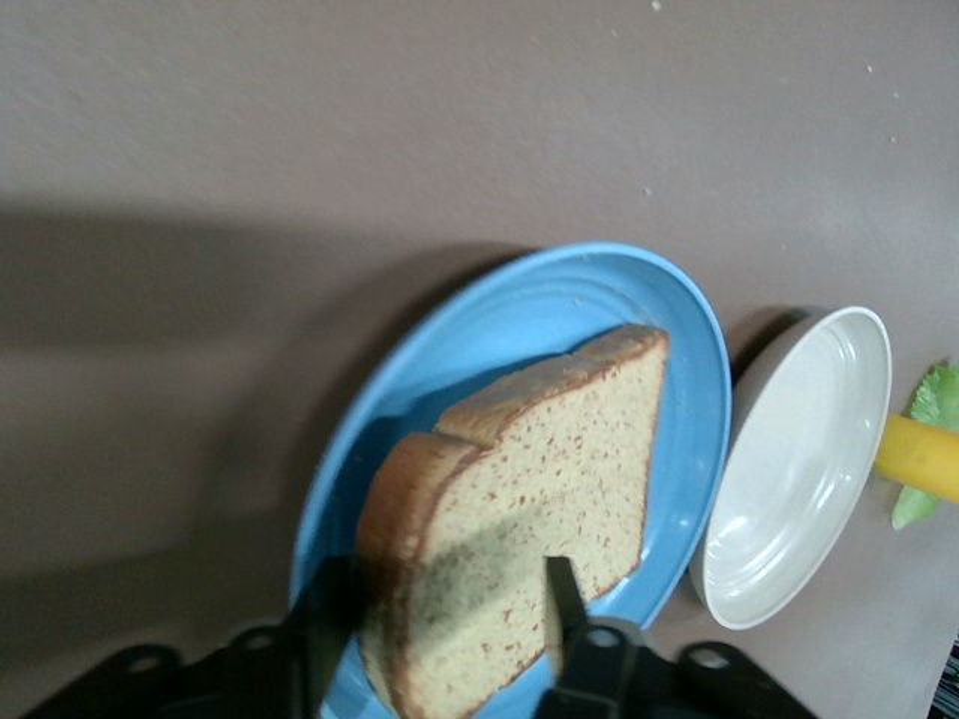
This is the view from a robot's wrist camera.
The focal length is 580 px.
Query: In tool terms, how much left/right and up/down until the tool tip points at the blue plate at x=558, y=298 in centimetres? No need to be exact.
Result: right 3 cm; up 8 cm
Query: Which way is the slice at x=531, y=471 from the gripper, left or right?
Result: right
Query: Work out how far the slice is from the camera's viewpoint. (in centimetres) No need to be exact.
Result: 17 cm
Query: Moving forward 2 cm along where it's aimed, does the hand stay short of the blue plate?
Result: yes
Query: Tell me whether the hand should shift up or down, as the wrist camera sees it, to point at the slice.
Result: up
